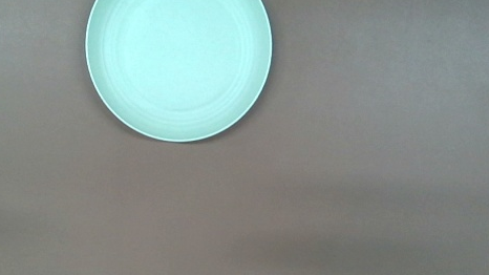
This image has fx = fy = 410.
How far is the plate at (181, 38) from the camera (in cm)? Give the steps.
Real size ≈ 22.7 cm
Edges: (85, 45), (271, 45)
Size in the image = 271 − 85 = 186 px
Distance = focal length × real size / size in the image = 410 × 22.7 / 186 = 50.0 cm
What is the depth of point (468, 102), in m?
0.526
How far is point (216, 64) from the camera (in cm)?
51.2
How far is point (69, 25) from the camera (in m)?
0.508
